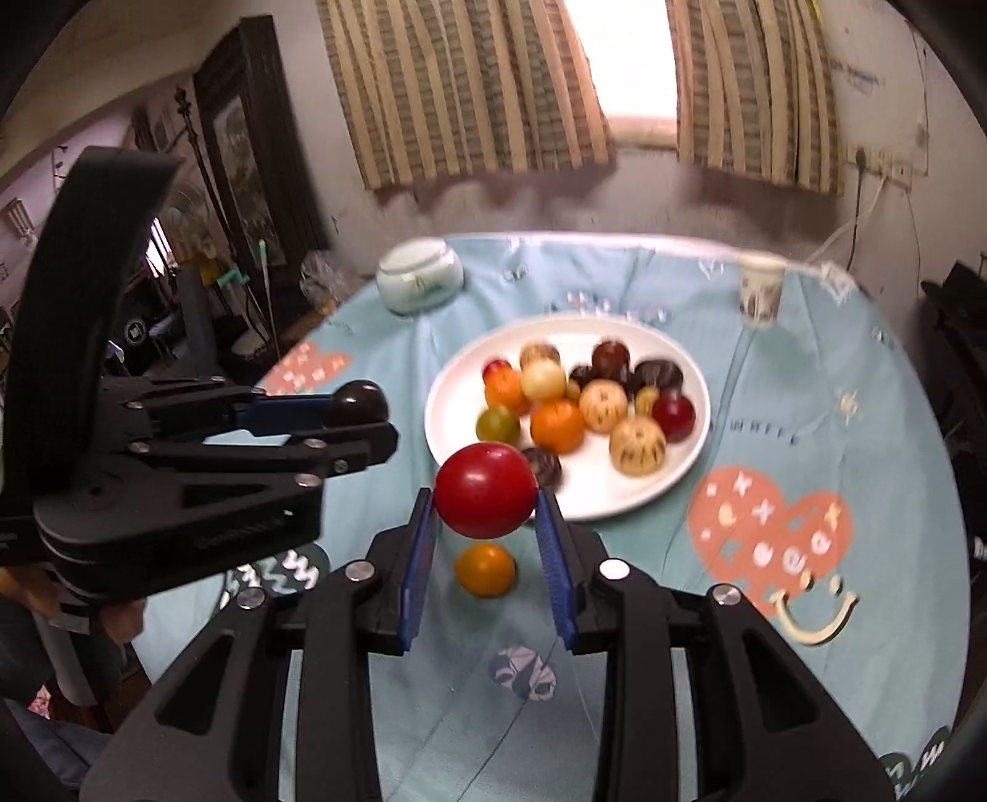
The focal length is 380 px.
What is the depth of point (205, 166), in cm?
122.1
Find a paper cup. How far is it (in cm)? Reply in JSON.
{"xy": [762, 271], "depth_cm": 34.0}
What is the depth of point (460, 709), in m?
0.184
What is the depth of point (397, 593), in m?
0.070
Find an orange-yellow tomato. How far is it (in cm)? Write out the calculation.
Position in the image: (556, 421)
Edge pixels: (530, 426), (585, 426)
Apparent size = 585 - 530 = 55 px
Real size ≈ 4.5 cm
Depth = focal length × real size / apparent size = 380 × 4.5 / 55 = 31.1 cm
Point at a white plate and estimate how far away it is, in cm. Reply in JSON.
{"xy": [594, 491], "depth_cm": 28.1}
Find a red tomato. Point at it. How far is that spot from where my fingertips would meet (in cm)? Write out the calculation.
Where the fingertips would meet: pixel (492, 507), depth ≈ 12.9 cm
Red tomato: pixel (485, 485), depth ≈ 11.0 cm
Forward = object depth - fingertip depth = 11.0 - 12.9 = -1.9 cm
Right of the fingertips ≈ -0.2 cm
Down from the fingertips ≈ -1.2 cm
Total distance = √(forward² + right² + down²) = √((-1.9)² + (-0.2)² + (-1.2)²) = 2.3 cm
